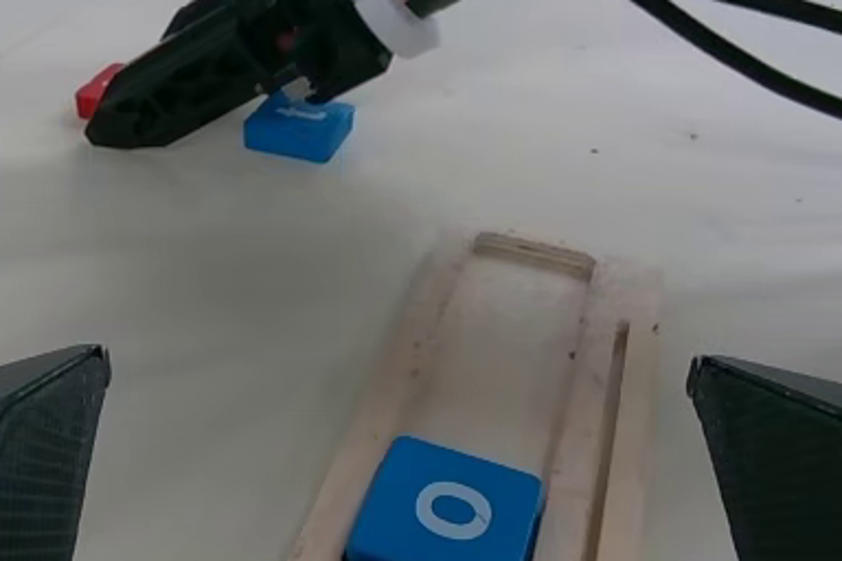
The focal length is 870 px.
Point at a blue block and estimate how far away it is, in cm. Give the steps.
Location: (301, 126)
Edges: (249, 116), (347, 137)
Span in pixels = √((347 - 249)² + (137 - 116)²) = 100 px
Real span ≈ 3.2 cm
Distance from the camera = focal length · real span / span in pixels = 870 · 3.2 / 100 = 27.8 cm
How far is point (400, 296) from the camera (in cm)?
22.2
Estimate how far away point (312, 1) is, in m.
0.244
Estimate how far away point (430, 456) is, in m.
0.161
